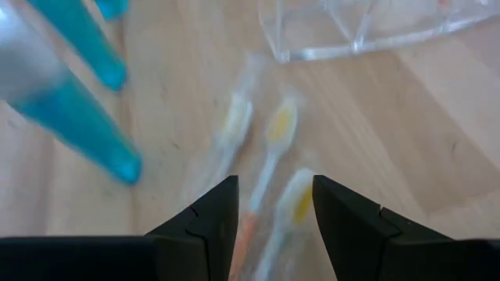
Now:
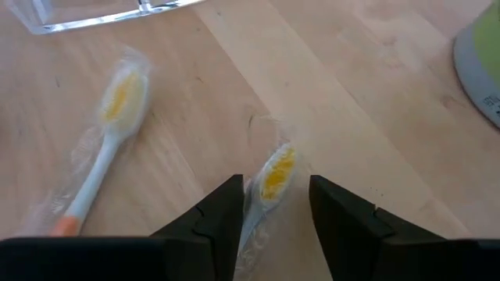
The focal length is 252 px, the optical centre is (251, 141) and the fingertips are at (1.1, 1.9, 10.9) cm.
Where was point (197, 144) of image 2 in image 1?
[407, 161]
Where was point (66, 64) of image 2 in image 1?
[300, 85]
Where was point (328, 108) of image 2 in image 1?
out of view
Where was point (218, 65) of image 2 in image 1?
[419, 97]
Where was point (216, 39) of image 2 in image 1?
[415, 76]
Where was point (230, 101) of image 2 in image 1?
[433, 128]
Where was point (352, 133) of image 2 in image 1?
out of view
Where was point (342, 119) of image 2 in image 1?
out of view
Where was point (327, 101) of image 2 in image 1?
out of view
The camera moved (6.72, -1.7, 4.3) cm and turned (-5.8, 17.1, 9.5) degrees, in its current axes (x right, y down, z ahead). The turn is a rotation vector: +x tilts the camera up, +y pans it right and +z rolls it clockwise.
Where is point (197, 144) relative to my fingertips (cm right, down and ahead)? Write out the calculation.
Same point in image 1: (407, 161)
Lens distortion: small
With the camera's turn undone = (407, 161) rotated by (5.8, -17.1, -9.5) degrees = (316, 117)
Shift in x = 316 - 197 = 119 px
Pixels from centre = 316 - 251 = 65 px
Depth = (focal length * move right - pixels from centre * move ahead) / shift = (252 * 6.72 - 65 * 4.3) / 119 = (1693.44 - 279.5) / 119 = 1413.94 / 119 = 11.9 cm
Right of the camera = (x - centre x) * depth / focal length = (197 - 251) * 11.9 / 252 = -2.6 cm
Down from the camera = (y - centre y) * depth / focal length = (144 - 141) * 11.9 / 252 = 0.1 cm
From the fingertips = (right, down, depth) - fingertips = (-2.6, 0.1, 11.9) - (1.1, 1.9, 10.9) = (-3.7, -1.8, 1.0) cm
If I closed now, would that point be between the fingertips? maybe
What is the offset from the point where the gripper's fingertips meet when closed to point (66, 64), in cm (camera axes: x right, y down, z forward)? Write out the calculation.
Same point in image 1: (300, 85)
Lens distortion: small
With the camera's turn undone = (300, 85) rotated by (5.8, -17.1, -9.5) degrees = (212, 57)
Shift in x = 212 - 66 = 146 px
Pixels from centre = 212 - 251 = -39 px
Depth = (focal length * move right - pixels from centre * move ahead) / shift = (252 * 6.72 - (-39) * 4.3) / 146 = (1693.44 - (-167.7)) / 146 = 1861.14 / 146 = 12.7 cm
Right of the camera = (x - centre x) * depth / focal length = (66 - 251) * 12.7 / 252 = -9.3 cm
Down from the camera = (y - centre y) * depth / focal length = (64 - 141) * 12.7 / 252 = -3.9 cm
From the fingertips = (right, down, depth) - fingertips = (-9.3, -3.9, 12.7) - (1.1, 1.9, 10.9) = (-10.4, -5.8, 1.8) cm
If I closed now, would that point be between the fingertips? no
